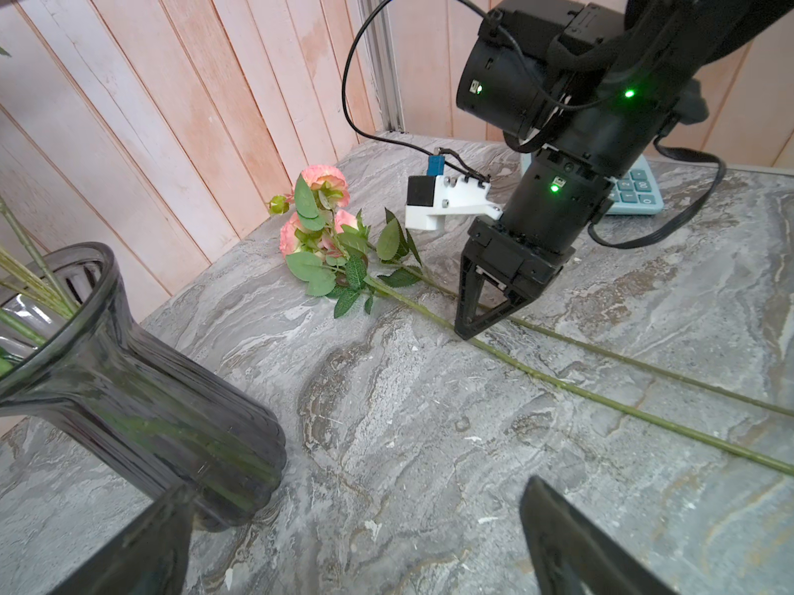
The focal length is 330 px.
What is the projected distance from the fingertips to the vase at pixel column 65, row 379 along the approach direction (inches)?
about 2.3 in
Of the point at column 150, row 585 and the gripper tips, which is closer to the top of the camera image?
the gripper tips
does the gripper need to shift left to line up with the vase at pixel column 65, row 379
yes
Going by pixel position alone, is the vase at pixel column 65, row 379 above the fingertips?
yes
